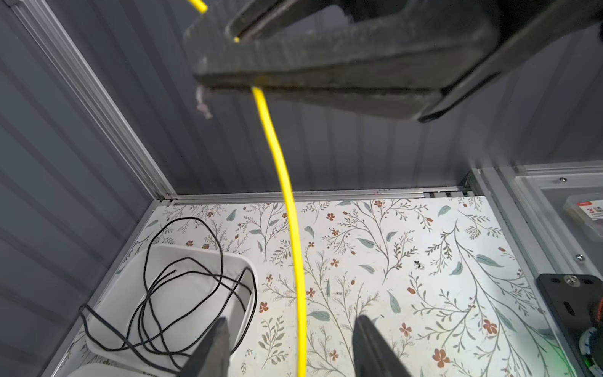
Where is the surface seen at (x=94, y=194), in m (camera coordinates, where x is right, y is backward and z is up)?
(-0.422, -0.504, -0.011)

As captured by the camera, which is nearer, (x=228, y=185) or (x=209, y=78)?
(x=209, y=78)

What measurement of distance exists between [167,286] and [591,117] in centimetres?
76.3

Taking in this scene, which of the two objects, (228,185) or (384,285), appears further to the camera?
(228,185)

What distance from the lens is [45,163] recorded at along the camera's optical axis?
1.378 ft

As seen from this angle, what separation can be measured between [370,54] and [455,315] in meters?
0.405

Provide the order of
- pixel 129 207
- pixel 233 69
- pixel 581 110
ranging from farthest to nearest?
pixel 129 207 > pixel 581 110 > pixel 233 69

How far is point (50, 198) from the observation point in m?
0.427

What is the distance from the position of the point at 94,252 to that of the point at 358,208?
53.8 cm

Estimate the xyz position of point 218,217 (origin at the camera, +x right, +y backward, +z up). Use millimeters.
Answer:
(-183, -555, -58)

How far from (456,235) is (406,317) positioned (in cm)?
16.4

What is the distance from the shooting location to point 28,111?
39.6 cm

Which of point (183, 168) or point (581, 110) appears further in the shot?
point (183, 168)

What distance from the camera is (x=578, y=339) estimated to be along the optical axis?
32.1cm

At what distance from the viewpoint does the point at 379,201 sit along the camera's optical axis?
20.24 inches

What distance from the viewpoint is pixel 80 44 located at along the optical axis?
1.428 ft

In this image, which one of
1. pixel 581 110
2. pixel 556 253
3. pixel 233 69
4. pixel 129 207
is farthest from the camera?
pixel 129 207

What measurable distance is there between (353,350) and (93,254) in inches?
23.68

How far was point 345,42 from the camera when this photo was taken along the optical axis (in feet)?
0.219

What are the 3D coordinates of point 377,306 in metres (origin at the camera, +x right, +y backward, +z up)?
(0.111, -0.387, -0.162)

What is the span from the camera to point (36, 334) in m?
0.405

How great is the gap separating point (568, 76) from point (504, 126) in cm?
9.5

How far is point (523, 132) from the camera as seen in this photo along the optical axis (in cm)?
46.3
